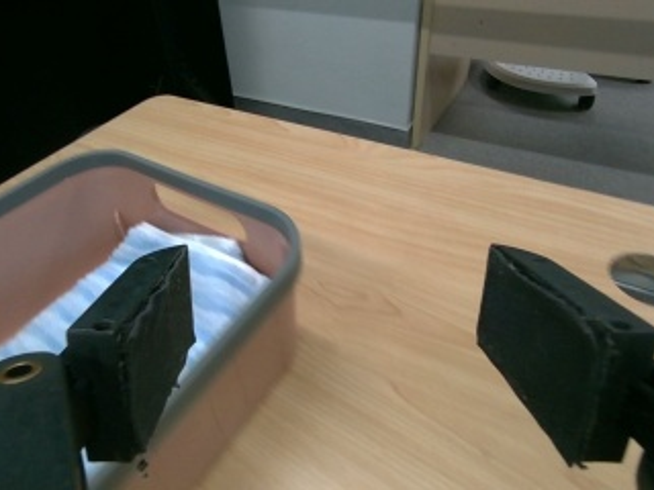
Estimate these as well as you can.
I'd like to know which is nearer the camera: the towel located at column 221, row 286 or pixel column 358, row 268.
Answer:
towel located at column 221, row 286
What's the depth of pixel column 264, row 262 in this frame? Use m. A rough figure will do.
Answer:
0.26
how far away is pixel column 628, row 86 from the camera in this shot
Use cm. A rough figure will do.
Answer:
174
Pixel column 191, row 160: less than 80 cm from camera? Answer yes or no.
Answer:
Yes.
